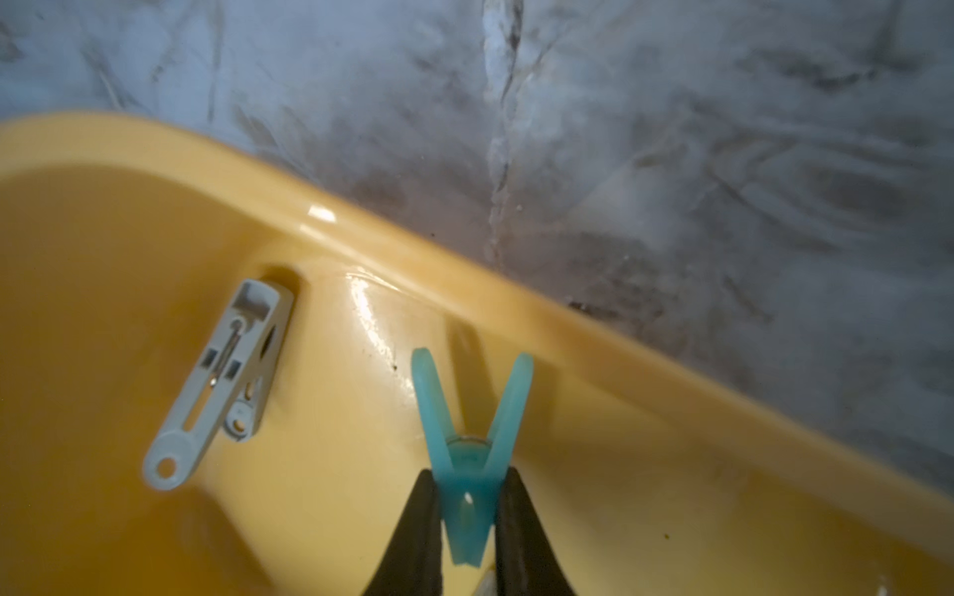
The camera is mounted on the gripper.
### Looking at the picture, what's the actual width of the pale grey clothespin located at (227,381), in mm?
About 26 mm

### Please tell me the depth of the teal clothespin located at (468,489) as seen from the camera. Give it in mm.
About 82 mm

### please estimate depth for the pale grey clothespin located at (227,381)
Give it in mm.
About 93 mm

